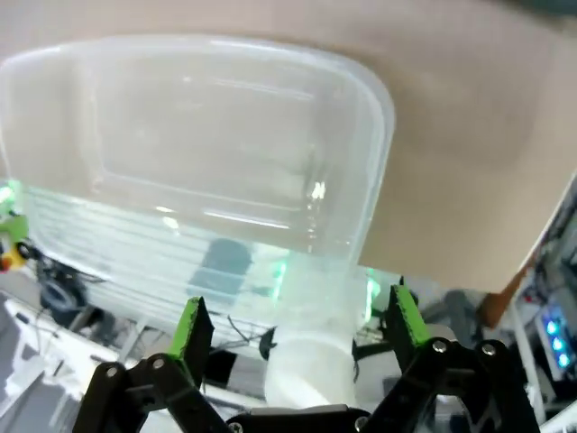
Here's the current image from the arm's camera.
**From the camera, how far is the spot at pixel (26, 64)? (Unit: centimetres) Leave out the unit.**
26.7

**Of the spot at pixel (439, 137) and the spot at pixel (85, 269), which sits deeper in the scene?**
spot at pixel (85, 269)

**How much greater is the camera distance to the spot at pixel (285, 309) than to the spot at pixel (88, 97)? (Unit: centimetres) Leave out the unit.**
14.9

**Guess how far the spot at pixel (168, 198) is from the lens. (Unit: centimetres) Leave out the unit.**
33.5

